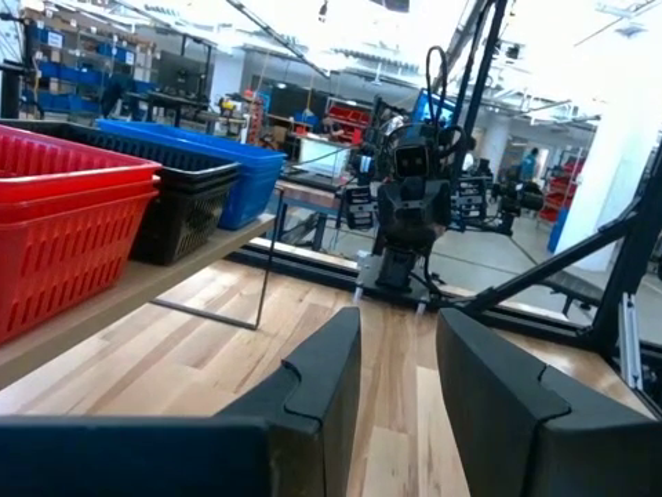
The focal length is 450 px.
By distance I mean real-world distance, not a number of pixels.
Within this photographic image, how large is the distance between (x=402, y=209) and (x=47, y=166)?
0.471m

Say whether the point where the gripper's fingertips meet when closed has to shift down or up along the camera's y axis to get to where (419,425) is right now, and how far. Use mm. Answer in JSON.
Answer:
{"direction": "down", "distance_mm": 154}

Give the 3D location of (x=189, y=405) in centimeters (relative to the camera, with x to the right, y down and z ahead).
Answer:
(-12.4, 13.8, 40.1)

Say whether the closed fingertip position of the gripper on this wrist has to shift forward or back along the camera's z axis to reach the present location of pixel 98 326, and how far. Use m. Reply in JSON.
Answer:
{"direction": "forward", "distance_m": 0.127}

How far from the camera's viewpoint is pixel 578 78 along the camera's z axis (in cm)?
400.8

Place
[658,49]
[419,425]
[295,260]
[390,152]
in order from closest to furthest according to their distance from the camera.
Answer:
[419,425], [390,152], [295,260], [658,49]

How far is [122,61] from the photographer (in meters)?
4.105

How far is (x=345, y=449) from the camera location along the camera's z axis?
0.078 m

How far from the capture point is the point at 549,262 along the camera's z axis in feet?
2.280

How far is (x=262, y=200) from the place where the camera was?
48.5 cm

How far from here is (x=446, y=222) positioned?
60.8cm

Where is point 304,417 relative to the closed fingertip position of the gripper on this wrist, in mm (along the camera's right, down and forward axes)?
(-22, 2, -50)

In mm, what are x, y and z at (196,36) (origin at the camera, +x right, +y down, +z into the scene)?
(-1246, -1976, 4272)

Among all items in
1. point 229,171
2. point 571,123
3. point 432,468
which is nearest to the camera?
point 229,171

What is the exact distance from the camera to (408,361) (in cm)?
55.8

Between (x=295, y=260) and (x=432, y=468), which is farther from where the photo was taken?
(x=295, y=260)

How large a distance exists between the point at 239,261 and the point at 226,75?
415.3 cm

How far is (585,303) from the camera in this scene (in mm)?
2129

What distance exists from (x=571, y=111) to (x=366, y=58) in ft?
6.692

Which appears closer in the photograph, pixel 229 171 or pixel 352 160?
pixel 229 171

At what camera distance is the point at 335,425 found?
0.215 feet

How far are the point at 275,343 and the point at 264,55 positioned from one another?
14.235ft

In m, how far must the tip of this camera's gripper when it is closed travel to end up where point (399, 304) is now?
0.644

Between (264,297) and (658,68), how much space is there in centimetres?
440.9

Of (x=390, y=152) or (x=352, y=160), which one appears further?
(x=352, y=160)

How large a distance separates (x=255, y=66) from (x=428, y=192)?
13.835 feet

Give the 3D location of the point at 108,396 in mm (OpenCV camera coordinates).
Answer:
(-189, 126, 392)
